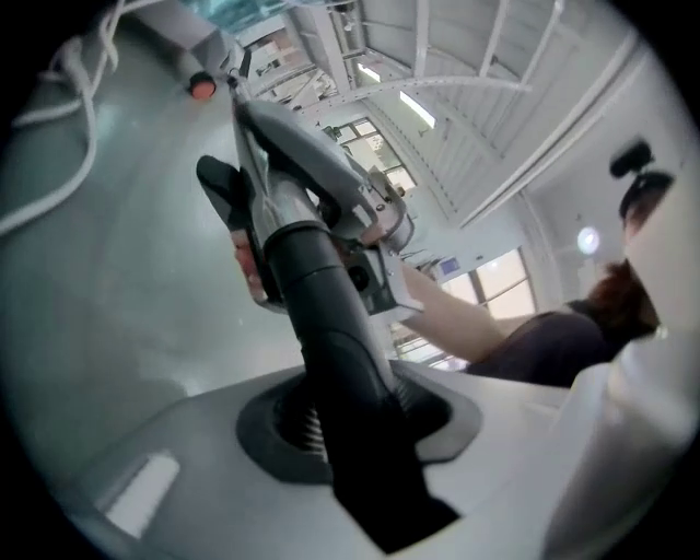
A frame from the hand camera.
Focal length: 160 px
Please tell me whether point (369, 299) or point (263, 183) is farther from the camera.
=> point (369, 299)
depth from camera for point (493, 186)
Answer in mm. Digits only.
=> 1848
How far is point (348, 230) from point (455, 218)? Answer in mm. Digits only.
=> 4189
